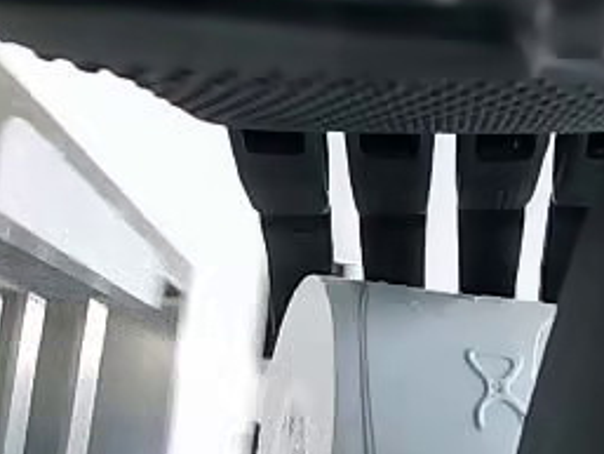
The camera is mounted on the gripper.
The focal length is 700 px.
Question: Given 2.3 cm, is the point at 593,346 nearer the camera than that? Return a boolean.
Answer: False

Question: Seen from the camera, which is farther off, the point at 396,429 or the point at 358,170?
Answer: The point at 358,170 is deeper.

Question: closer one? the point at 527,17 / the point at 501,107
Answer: The point at 527,17, by the look of it.

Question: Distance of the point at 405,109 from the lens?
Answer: Looks like 7.9 cm.

